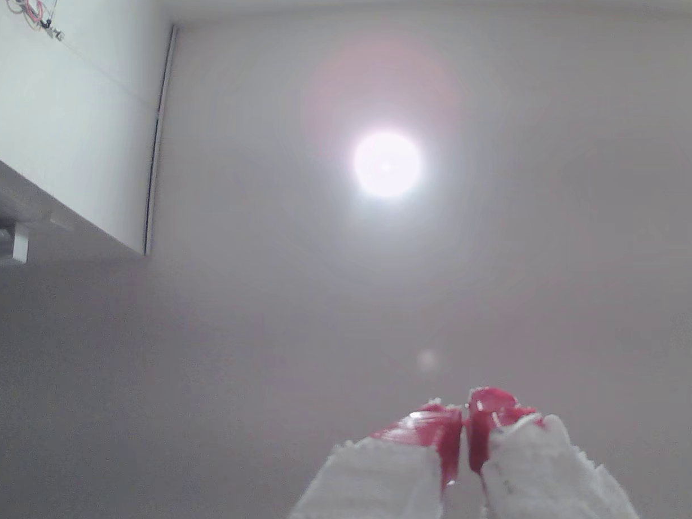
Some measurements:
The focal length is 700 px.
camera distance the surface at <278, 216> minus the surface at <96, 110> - 151 mm.
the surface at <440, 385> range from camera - 889 mm.
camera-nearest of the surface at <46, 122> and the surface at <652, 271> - The surface at <46, 122>.
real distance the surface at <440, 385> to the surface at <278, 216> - 321 mm.
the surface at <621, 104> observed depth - 924 mm.
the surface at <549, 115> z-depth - 937 mm.
